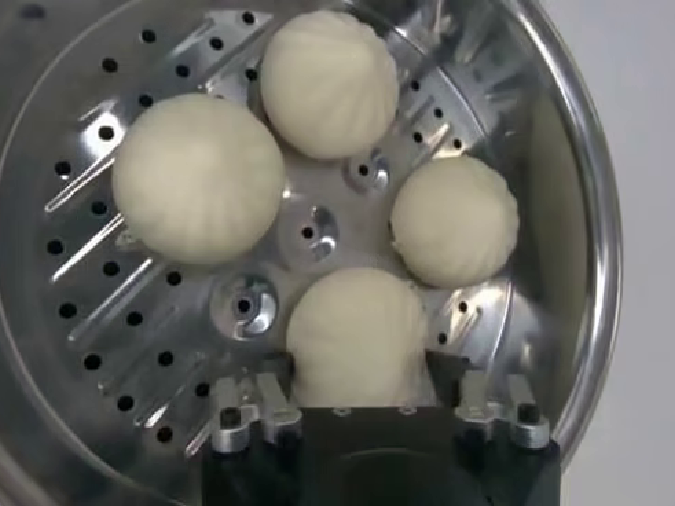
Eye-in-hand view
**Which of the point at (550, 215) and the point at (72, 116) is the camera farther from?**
the point at (550, 215)

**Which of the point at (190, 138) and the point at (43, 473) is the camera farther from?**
the point at (190, 138)

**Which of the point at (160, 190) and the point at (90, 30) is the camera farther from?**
the point at (90, 30)

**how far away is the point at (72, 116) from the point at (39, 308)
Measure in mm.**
roughly 88mm

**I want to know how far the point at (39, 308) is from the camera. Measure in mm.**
roughly 191mm

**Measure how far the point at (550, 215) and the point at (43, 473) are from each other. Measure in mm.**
roughly 264mm

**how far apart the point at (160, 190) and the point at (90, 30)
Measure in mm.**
roughly 97mm

